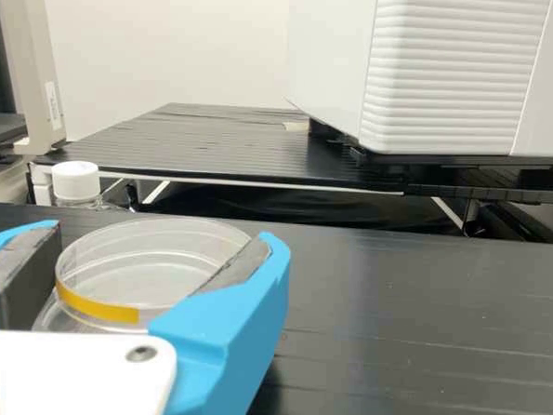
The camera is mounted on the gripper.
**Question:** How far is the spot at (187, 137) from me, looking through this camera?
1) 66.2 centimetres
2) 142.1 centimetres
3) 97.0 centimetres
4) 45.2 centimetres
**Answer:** 1

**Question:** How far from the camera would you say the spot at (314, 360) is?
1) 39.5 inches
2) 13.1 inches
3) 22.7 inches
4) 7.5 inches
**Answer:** 4

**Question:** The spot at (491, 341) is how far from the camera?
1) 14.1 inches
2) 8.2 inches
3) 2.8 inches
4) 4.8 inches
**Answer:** 2

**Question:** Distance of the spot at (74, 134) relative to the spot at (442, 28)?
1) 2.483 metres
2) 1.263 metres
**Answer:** 2

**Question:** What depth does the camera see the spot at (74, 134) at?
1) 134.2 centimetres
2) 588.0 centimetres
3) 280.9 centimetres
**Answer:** 1

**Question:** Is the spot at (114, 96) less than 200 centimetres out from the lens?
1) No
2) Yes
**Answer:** 2

